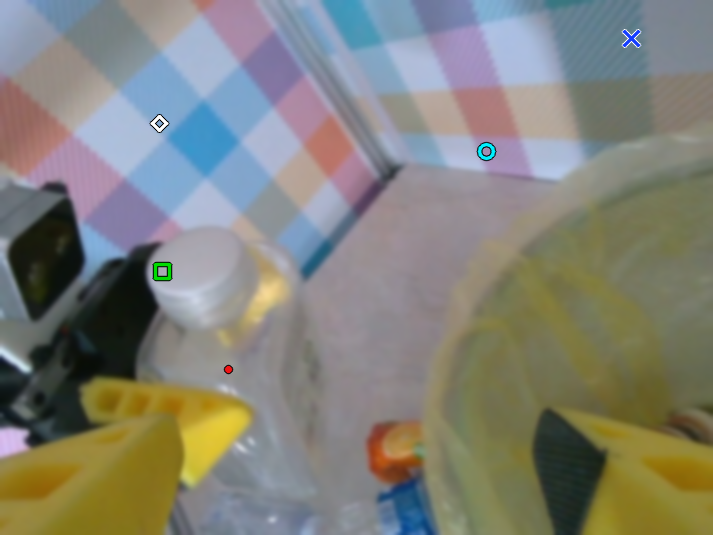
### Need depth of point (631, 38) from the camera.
roughly 424mm

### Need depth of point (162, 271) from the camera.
roughly 171mm

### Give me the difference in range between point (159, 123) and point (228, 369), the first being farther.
roughly 484mm

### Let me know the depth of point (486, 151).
roughly 702mm

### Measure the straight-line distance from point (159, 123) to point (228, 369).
roughly 602mm

